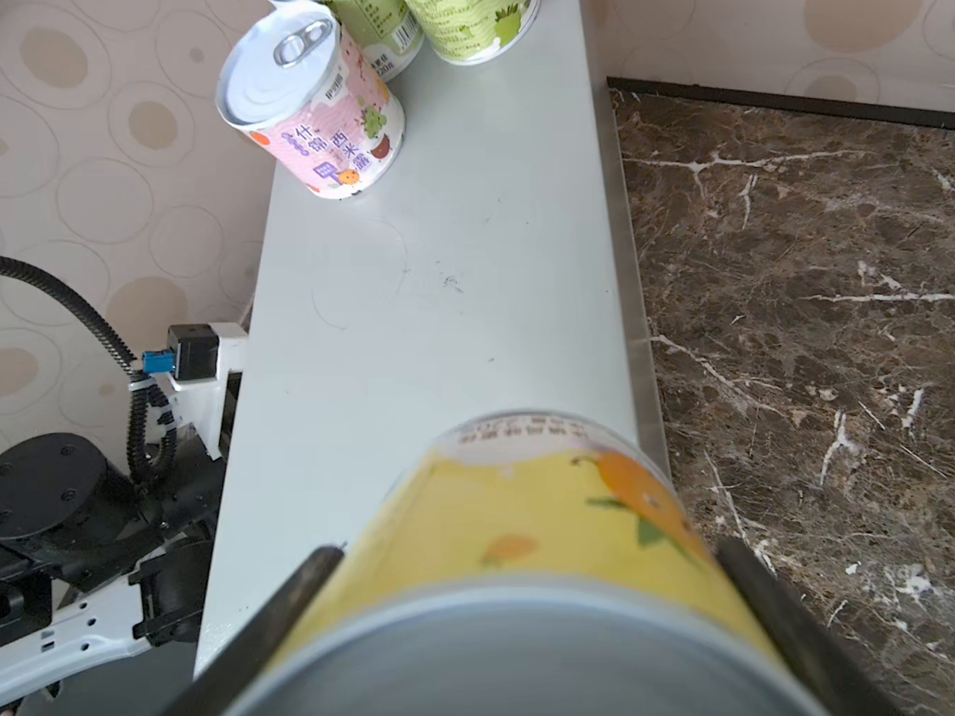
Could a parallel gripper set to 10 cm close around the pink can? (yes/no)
Yes
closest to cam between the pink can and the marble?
The pink can
